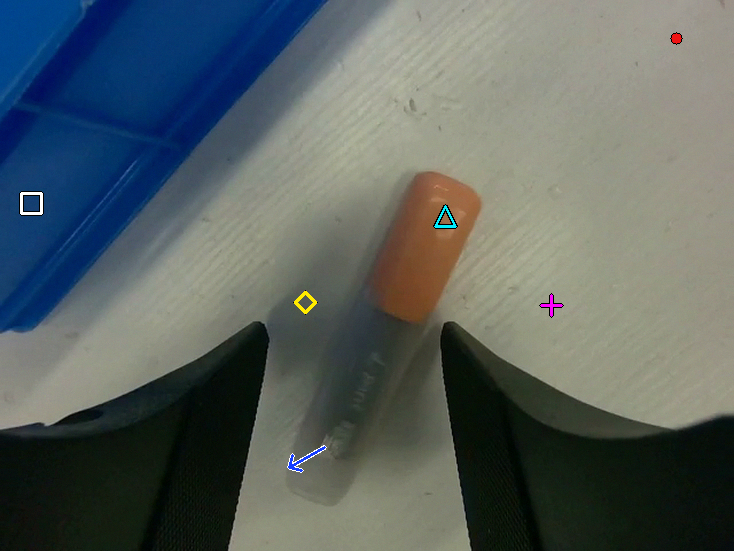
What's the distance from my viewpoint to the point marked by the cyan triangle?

approximately 13.9 cm

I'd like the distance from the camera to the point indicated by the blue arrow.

approximately 16.3 cm

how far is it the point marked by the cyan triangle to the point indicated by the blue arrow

approximately 10.6 cm

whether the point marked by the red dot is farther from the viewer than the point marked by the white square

yes

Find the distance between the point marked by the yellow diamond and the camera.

approximately 15.3 cm

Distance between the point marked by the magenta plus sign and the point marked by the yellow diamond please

approximately 8.5 cm

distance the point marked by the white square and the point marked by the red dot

approximately 18.7 cm

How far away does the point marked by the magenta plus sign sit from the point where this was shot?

approximately 15.4 cm

